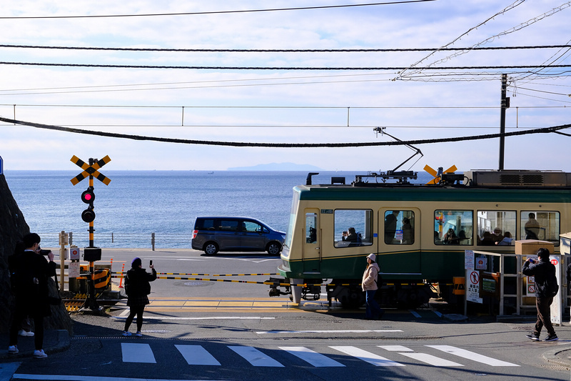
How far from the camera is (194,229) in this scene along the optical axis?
2936 cm

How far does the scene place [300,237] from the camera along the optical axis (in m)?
15.4

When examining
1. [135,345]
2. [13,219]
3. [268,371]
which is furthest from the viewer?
[13,219]

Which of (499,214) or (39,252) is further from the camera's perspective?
(499,214)

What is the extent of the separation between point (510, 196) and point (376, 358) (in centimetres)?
843

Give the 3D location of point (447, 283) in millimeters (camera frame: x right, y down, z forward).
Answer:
(4249, 2439, 15539)

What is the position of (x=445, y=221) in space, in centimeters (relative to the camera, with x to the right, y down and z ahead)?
(425, 81, 1569)

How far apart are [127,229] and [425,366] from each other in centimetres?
6906

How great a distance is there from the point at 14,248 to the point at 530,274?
31.8ft

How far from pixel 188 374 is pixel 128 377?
0.73m

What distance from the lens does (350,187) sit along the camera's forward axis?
1558 cm

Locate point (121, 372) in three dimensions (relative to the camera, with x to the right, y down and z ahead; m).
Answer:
(-2.10, 2.33, 7.59)

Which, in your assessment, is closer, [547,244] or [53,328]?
[53,328]

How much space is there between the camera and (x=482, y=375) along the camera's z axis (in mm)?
7875

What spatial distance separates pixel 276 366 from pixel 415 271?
805cm

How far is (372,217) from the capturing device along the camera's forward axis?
15500 millimetres

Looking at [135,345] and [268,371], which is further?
[135,345]

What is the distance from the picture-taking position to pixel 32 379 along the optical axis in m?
7.12

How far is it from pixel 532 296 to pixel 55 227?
6913 centimetres

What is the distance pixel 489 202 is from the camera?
51.3 ft

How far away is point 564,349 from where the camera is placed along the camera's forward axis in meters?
9.59

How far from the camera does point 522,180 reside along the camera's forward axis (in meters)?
16.0

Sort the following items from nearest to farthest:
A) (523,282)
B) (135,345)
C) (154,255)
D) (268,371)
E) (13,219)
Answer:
(268,371)
(135,345)
(13,219)
(523,282)
(154,255)
